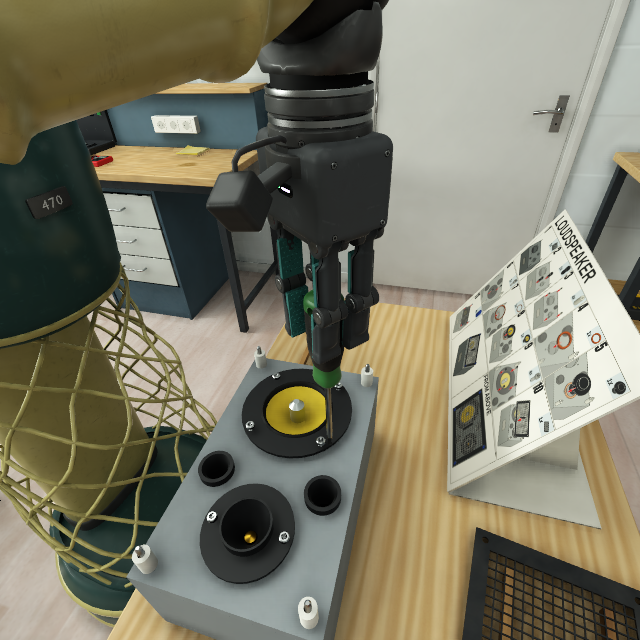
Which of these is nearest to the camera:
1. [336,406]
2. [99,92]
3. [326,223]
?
[99,92]

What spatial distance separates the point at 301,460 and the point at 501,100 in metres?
1.938

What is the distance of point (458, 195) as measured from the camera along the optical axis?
6.680 feet

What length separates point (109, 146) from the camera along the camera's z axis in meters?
2.115

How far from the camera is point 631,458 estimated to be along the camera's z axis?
4.797ft

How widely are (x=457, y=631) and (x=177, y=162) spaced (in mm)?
1987

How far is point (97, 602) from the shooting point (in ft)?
3.303

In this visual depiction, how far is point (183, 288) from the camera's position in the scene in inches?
84.19

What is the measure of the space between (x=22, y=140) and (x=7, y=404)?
0.937 meters

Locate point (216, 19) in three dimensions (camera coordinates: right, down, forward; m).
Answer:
(-0.036, -0.103, 0.131)

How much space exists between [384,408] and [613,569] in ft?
1.146

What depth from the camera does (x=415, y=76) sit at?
1775 millimetres

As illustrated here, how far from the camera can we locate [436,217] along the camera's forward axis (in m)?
2.137

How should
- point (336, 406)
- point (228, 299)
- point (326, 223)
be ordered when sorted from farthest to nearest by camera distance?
point (228, 299) > point (336, 406) > point (326, 223)

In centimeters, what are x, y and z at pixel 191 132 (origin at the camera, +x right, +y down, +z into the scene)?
(-66.2, -96.5, 196.7)

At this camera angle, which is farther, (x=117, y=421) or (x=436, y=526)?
(x=117, y=421)

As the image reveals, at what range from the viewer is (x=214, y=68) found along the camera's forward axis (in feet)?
0.501

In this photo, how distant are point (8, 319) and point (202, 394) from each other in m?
1.285

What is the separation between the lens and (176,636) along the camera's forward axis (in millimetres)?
424

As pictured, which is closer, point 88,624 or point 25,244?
point 25,244

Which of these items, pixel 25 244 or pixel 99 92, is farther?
pixel 25 244

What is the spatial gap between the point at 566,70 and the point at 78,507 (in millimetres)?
2392

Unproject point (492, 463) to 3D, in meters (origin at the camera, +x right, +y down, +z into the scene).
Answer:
(0.221, 0.184, 0.489)
